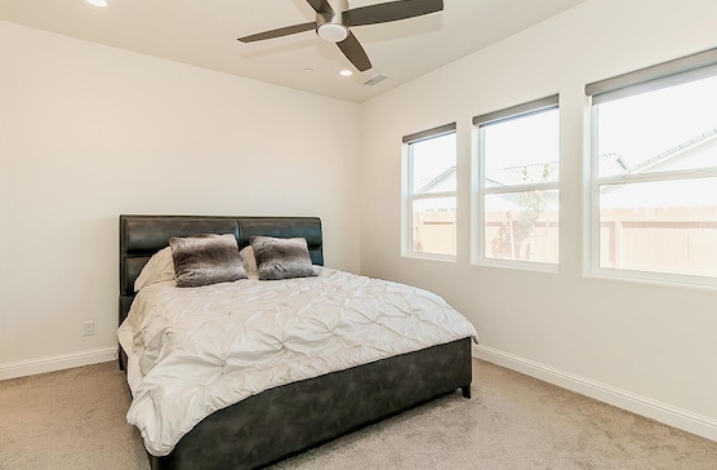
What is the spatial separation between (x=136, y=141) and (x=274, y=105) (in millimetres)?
1467

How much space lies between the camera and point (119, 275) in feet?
11.5

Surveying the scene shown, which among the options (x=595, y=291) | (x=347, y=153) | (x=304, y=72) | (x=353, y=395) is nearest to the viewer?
(x=353, y=395)

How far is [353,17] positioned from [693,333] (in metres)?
2.70

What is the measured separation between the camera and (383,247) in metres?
4.68

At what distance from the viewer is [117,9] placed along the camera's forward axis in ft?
9.35

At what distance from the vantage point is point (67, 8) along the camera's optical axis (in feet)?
9.33

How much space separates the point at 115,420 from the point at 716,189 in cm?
392

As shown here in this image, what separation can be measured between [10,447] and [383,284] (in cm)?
236

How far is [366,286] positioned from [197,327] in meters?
1.26

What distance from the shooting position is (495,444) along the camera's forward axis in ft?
7.08

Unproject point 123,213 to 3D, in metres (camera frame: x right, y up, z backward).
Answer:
(-2.14, 0.20, -3.54)

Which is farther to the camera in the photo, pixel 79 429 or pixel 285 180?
pixel 285 180

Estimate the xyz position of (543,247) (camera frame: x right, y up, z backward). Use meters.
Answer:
(1.53, -0.10, -3.14)

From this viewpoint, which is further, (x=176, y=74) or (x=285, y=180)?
(x=285, y=180)

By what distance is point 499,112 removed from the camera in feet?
10.9

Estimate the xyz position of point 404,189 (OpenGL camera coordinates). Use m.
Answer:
(0.54, 0.54, -4.45)

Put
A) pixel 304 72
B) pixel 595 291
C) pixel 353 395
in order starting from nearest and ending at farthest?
pixel 353 395, pixel 595 291, pixel 304 72

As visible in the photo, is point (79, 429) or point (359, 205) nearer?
point (79, 429)

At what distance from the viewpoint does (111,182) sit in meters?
3.50

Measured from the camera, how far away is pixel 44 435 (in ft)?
7.51

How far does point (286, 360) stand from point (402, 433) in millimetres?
863

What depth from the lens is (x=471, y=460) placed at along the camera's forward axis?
2.03 metres
